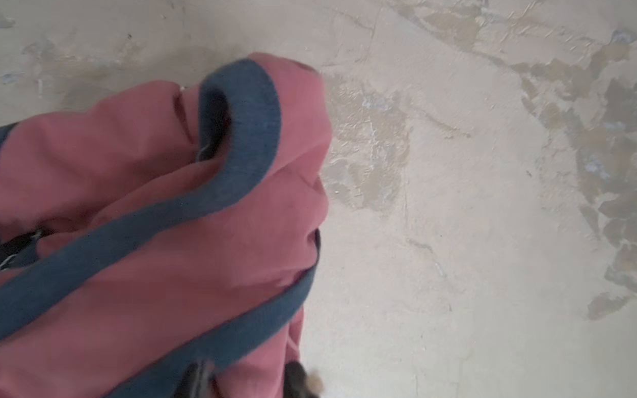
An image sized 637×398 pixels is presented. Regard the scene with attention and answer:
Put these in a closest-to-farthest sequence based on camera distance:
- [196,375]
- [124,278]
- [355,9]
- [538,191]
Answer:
1. [196,375]
2. [124,278]
3. [355,9]
4. [538,191]

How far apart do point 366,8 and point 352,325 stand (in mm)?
202

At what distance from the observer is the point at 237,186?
10.8 centimetres

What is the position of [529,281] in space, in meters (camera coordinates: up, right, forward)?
(-0.050, 0.135, 0.266)

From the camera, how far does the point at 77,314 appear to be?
0.099 m

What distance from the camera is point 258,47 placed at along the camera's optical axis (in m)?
0.225

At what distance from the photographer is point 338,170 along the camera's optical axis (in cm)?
23.3

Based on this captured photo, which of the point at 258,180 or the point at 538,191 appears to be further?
the point at 538,191

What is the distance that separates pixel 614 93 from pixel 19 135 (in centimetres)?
38.7

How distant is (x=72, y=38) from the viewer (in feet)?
0.620

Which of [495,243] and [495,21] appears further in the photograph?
[495,21]

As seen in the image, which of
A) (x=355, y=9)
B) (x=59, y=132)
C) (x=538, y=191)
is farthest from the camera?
(x=538, y=191)

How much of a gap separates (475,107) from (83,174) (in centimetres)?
25.4

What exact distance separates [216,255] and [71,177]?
0.078 m

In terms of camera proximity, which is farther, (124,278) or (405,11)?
(405,11)

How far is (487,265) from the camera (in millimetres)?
258

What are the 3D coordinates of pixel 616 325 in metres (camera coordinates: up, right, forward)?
(-0.078, 0.192, 0.281)

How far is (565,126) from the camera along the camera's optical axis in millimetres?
288

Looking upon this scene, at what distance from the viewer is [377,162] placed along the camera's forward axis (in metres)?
0.242

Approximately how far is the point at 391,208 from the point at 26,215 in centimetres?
20.6

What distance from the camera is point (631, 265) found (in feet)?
0.951

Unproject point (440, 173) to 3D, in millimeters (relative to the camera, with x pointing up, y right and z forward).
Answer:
(17, 78, 255)

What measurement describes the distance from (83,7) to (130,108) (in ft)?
0.386
